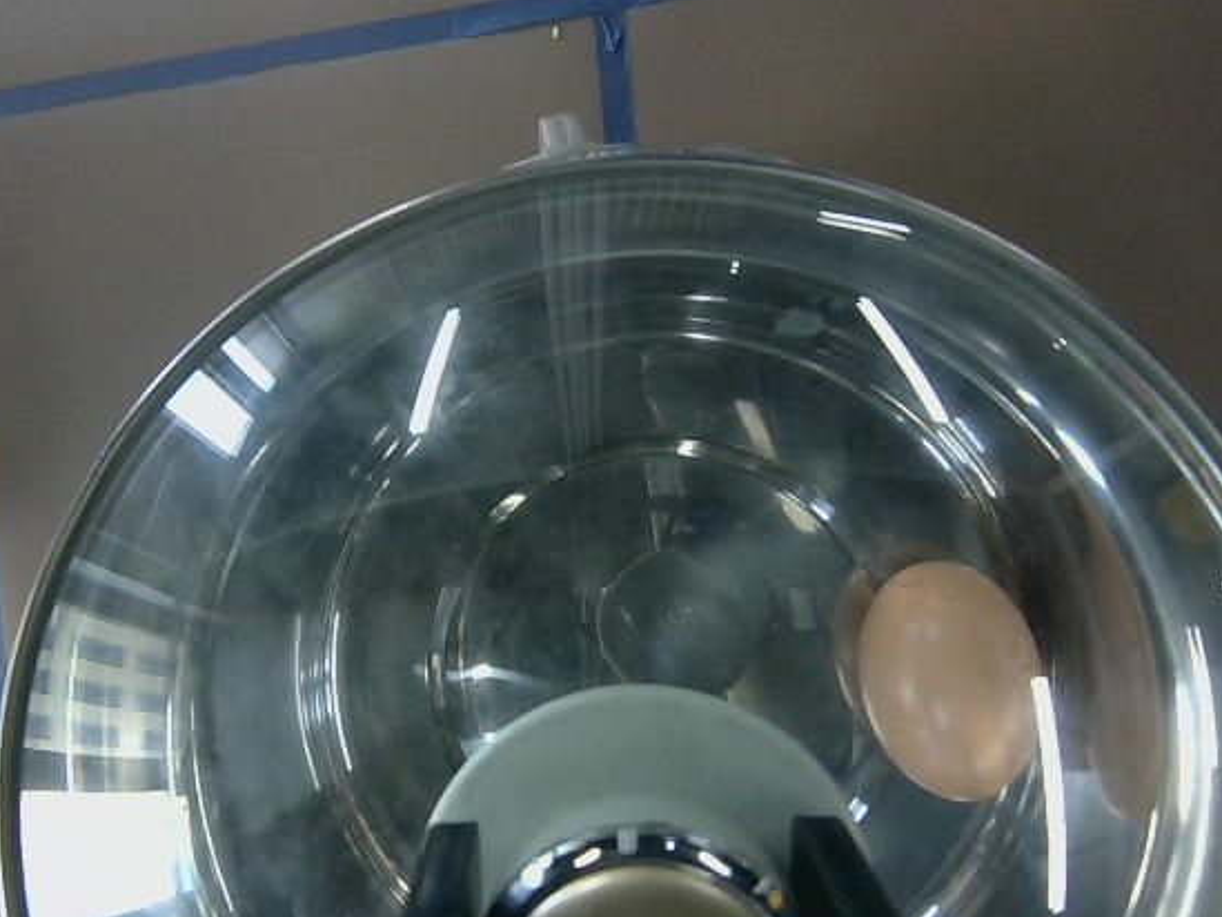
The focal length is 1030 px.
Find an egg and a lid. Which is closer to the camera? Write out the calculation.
Egg: at (947, 655), depth ≈ 24.4 cm
Lid: at (744, 430), depth ≈ 27.7 cm
Depths: 24.4 < 27.7
Answer: egg
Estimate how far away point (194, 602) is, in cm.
22.3
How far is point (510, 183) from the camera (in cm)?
20.0
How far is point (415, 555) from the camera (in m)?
0.275
